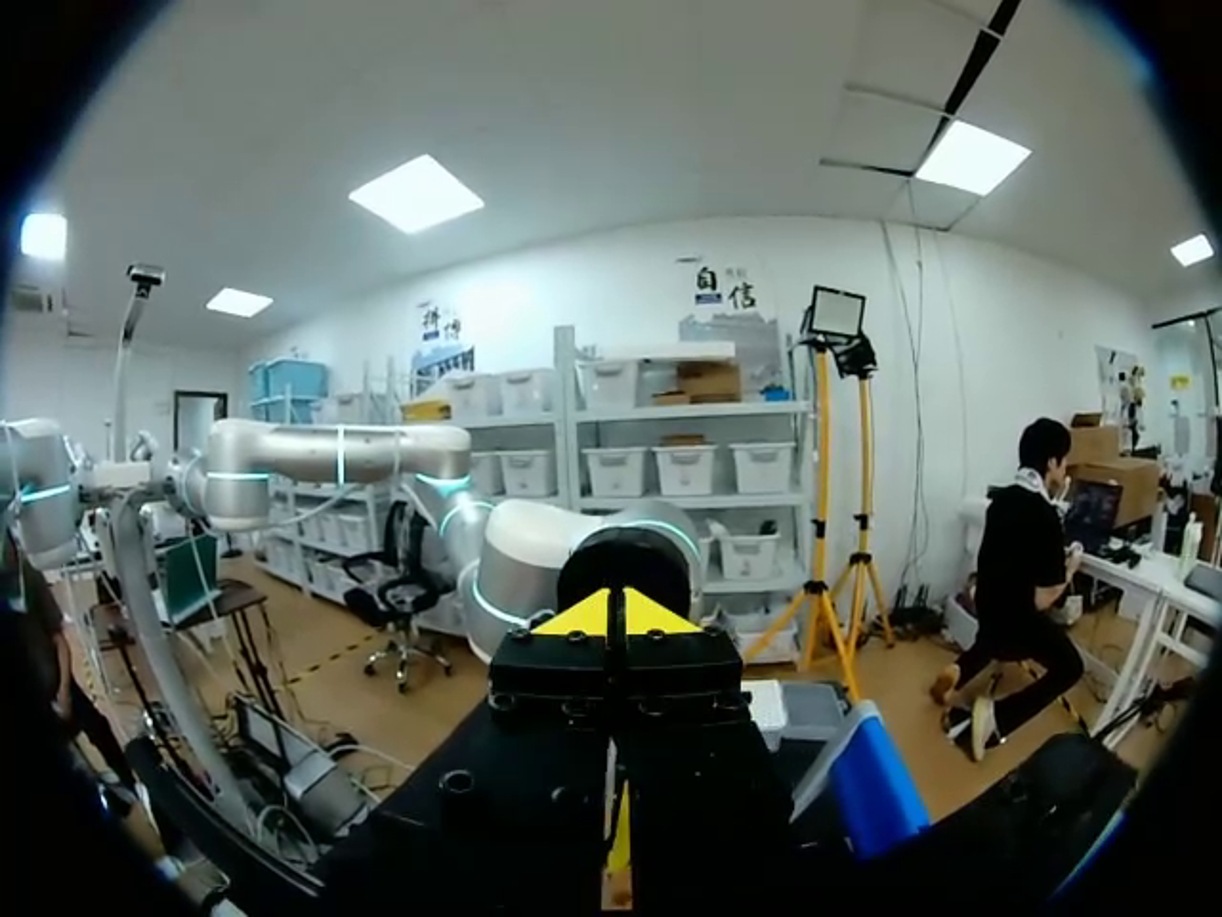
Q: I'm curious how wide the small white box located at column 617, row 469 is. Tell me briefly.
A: 0.26 meters wide.
